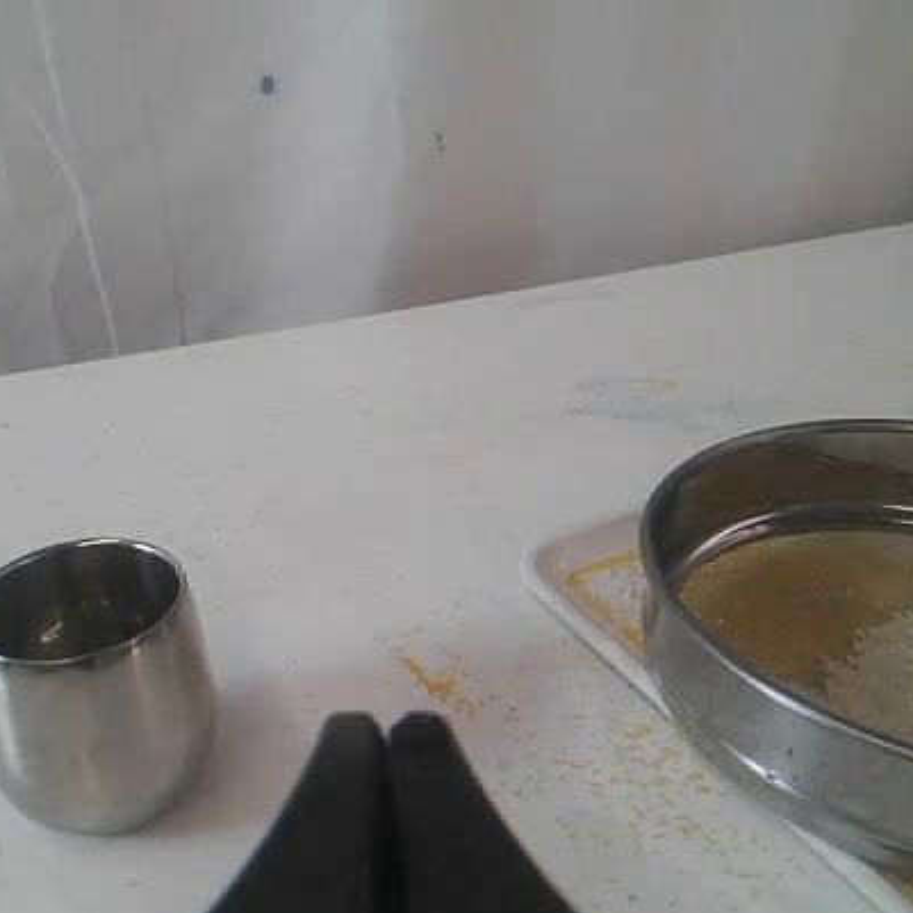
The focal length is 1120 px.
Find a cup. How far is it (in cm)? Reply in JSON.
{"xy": [92, 695], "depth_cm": 32.2}
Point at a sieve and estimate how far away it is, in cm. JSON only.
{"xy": [870, 620], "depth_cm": 42.4}
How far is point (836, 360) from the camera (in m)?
0.644
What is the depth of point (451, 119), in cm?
75.9
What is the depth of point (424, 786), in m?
0.097
